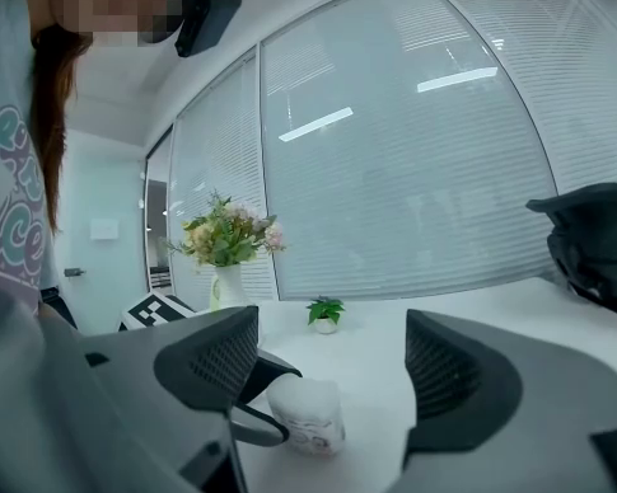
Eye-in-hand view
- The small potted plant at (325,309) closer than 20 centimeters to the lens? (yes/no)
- no
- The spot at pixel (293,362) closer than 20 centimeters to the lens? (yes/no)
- no
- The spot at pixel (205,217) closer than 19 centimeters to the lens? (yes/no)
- no
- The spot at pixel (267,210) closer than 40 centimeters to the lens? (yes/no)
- no
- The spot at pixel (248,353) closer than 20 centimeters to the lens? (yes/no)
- yes
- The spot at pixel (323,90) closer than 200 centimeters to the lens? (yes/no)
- yes
